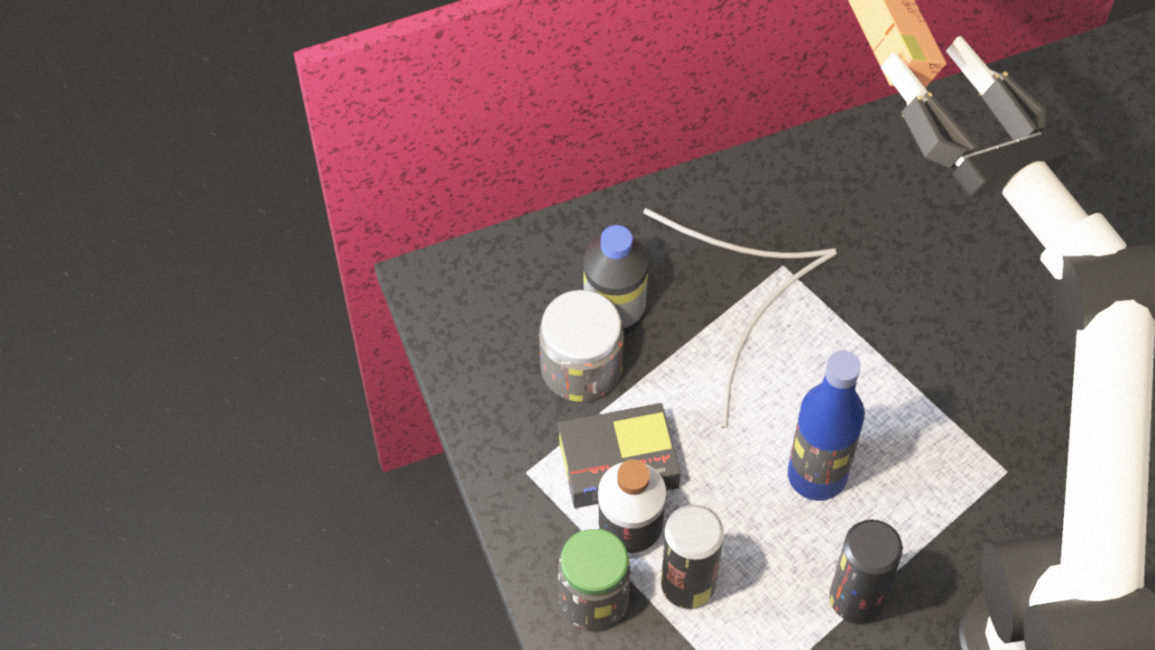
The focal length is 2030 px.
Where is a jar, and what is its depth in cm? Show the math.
Location: (581, 346)
Opposite edges: (581, 290), (581, 401)
Size in pixels = 401 - 290 = 111 px
Actual size: about 11.4 cm
Depth = focal length * actual size / size in pixels = 2030 * 11.4 / 111 = 208.5 cm
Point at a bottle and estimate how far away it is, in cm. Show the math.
Location: (632, 506)
Opposite edges: (598, 509), (664, 509)
Size in pixels = 664 - 598 = 66 px
Actual size: about 6.1 cm
Depth = focal length * actual size / size in pixels = 2030 * 6.1 / 66 = 187.6 cm
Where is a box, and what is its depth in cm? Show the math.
Location: (614, 446)
Opposite edges: (564, 465), (672, 444)
Size in pixels = sqrt((672 - 564)^2 + (465 - 444)^2) = 110 px
Actual size: about 10.7 cm
Depth = focal length * actual size / size in pixels = 2030 * 10.7 / 110 = 197.5 cm
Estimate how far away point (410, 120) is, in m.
2.252
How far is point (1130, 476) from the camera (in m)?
1.724
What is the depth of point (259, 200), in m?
3.209
